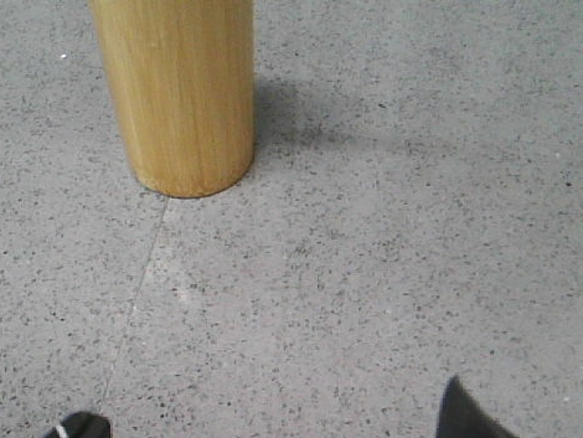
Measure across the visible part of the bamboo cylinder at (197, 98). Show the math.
Actual size ≈ 7.6 cm
Endpoints: (113, 99), (253, 98)
Size in pixels = √((253 − 113)² + (99 − 98)²) = 140 px
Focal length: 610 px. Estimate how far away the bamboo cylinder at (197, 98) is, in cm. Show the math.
Distance = focal length × actual size / size in pixels = 610 × 7.6 / 140 = 33.1 cm
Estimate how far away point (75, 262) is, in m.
0.343
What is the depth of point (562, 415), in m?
0.289
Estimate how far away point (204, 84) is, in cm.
30.5
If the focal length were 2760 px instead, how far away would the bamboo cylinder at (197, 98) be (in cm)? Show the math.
Distance = focal length × actual size / size in pixels = 2760 × 7.6 / 140 = 149.8 cm
